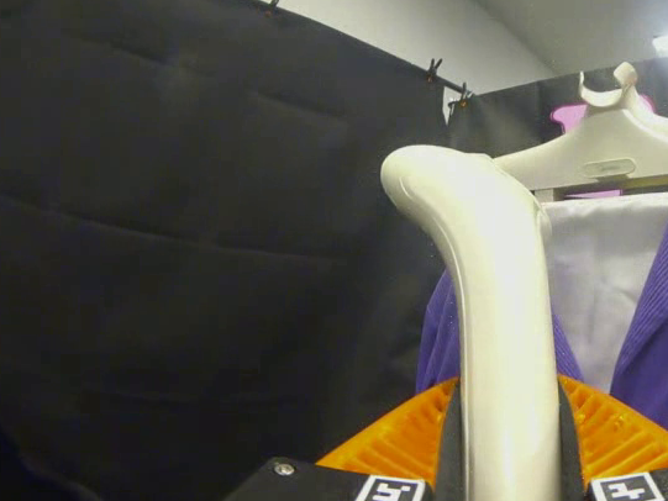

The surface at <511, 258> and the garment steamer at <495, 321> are 2.6 cm apart.
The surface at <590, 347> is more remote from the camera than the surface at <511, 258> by 12.8 cm.
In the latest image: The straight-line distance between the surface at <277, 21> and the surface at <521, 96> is 76.1 cm.
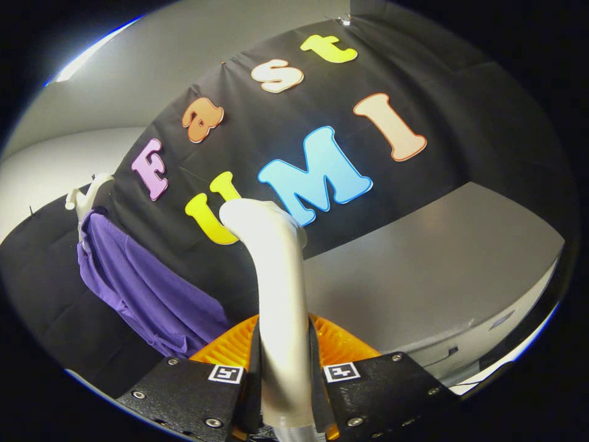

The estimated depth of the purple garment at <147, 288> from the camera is 27.1 cm.
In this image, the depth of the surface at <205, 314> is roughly 31.2 cm.
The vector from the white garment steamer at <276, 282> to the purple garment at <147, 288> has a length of 30.8 cm.
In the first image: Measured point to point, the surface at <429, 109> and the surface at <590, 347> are 112.8 cm apart.
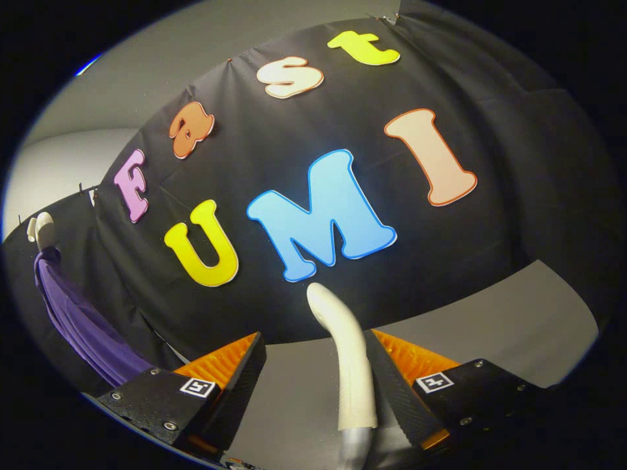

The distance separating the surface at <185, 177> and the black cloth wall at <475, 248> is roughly 92.0 cm.
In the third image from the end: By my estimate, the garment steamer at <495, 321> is 11.6 cm from the camera.
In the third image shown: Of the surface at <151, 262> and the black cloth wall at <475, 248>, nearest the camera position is the black cloth wall at <475, 248>.
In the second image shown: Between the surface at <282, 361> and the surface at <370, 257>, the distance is 32.0 cm.
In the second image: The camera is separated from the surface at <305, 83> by 57.8 cm.
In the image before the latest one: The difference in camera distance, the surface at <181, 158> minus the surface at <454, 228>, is 51.1 cm.
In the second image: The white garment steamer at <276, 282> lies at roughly 12.1 cm from the camera.
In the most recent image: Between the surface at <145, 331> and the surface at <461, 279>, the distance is 126.0 cm.
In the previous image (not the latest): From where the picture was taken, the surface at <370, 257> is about 36.6 cm away.
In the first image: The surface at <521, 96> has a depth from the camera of 97.7 cm.
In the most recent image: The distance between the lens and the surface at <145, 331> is 66.4 cm.
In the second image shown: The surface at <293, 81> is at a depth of 58.8 cm.
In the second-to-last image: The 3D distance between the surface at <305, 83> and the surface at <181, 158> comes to 65.4 cm.
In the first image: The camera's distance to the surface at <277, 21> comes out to 97.5 cm.
